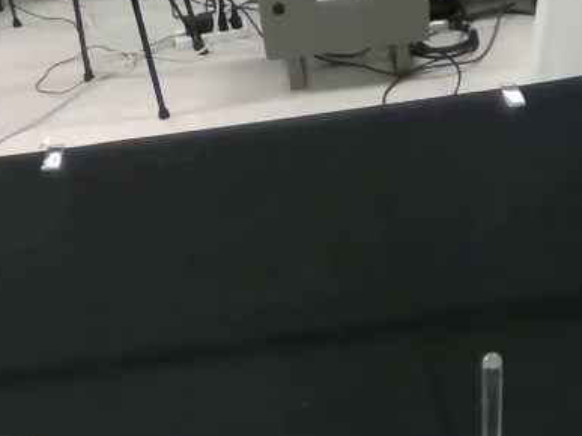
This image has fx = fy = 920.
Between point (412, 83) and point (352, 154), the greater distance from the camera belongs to point (412, 83).
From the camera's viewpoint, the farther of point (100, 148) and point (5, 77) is point (5, 77).
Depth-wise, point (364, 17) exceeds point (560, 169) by one hundred fifty-one centimetres.
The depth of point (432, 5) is two hundred sixty-seven centimetres.
